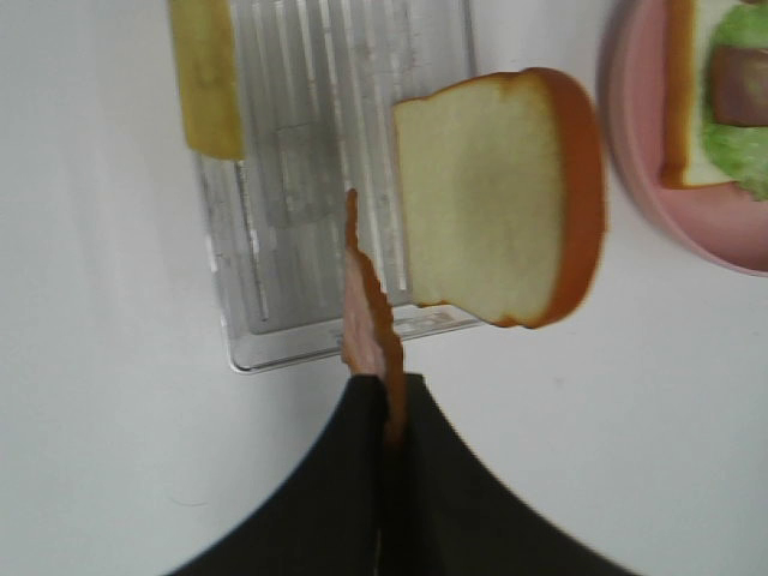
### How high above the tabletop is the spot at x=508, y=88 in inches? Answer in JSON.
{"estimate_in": 4.4}

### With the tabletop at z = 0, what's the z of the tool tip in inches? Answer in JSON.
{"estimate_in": 8.1}

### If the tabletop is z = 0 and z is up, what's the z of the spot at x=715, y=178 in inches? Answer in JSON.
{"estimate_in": 1.0}

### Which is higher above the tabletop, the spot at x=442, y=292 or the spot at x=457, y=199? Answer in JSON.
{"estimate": "spot at x=457, y=199"}

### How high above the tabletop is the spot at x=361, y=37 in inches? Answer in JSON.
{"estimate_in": 0.0}

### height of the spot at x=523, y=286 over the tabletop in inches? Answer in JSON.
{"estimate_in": 4.5}

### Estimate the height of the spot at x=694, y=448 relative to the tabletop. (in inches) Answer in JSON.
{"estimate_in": 0.0}

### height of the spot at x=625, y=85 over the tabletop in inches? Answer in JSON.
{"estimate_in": 1.1}

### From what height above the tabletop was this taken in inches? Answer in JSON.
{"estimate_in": 12.6}

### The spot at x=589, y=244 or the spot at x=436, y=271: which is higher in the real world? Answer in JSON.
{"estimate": "spot at x=589, y=244"}

